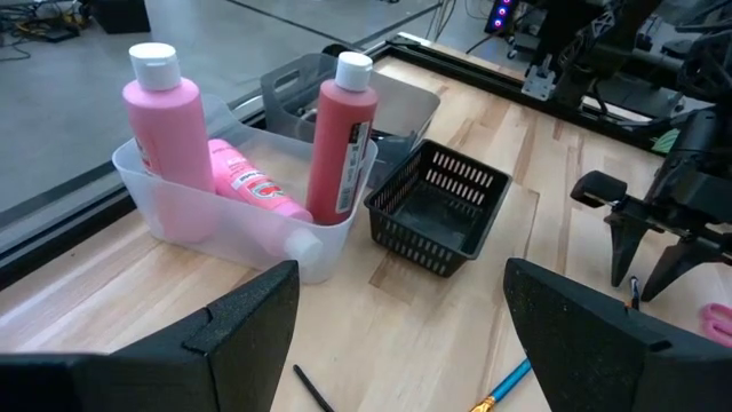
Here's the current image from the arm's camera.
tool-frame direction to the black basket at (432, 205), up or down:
Down.
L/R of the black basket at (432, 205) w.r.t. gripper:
Right.
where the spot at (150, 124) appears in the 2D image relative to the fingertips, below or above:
Above.
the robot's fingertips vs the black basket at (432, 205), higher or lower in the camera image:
Lower.
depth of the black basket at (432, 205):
43.1 cm.
